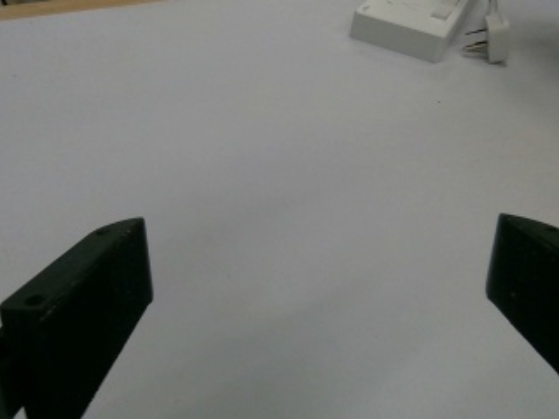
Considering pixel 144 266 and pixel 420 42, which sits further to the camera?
pixel 420 42

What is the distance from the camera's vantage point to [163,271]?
0.601 feet

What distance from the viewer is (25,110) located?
0.849ft

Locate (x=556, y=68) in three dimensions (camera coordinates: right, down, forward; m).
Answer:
(0.258, -0.131, 0.350)

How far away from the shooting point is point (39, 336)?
0.192 ft

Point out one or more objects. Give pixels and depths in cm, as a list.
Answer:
- strip (407, 21): 34.0 cm

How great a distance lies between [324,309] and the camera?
175 mm

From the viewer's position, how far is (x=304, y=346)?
0.163m

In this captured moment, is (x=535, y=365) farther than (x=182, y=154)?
No

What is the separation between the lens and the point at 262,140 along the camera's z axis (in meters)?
0.254

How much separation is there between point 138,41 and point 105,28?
4.1 cm

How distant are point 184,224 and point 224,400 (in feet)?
0.302

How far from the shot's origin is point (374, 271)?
0.625 feet

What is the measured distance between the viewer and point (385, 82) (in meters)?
0.312

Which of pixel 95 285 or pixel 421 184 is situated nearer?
pixel 95 285

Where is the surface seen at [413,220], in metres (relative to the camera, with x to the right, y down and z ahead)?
(0.076, 0.006, 0.214)

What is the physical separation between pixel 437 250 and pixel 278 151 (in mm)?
114
